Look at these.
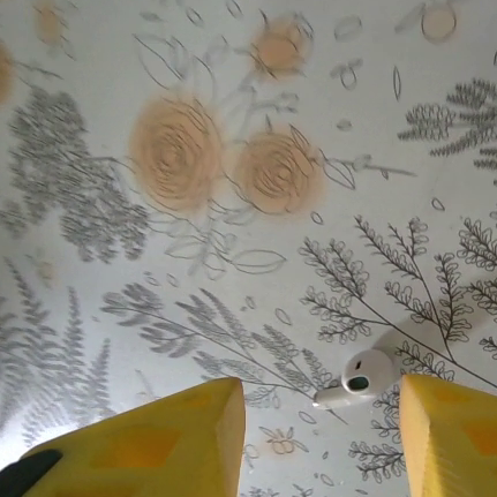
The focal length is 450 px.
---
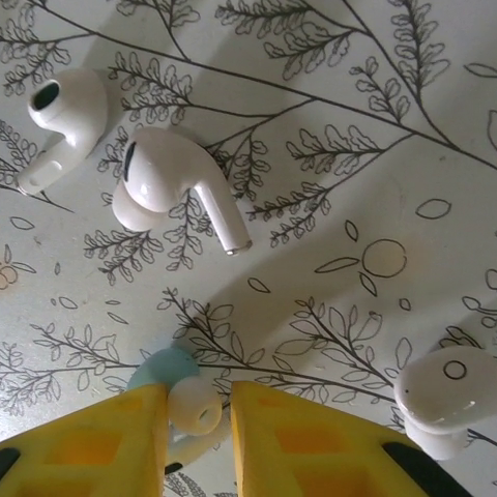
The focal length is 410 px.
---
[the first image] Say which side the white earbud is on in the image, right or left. right
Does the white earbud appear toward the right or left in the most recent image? left
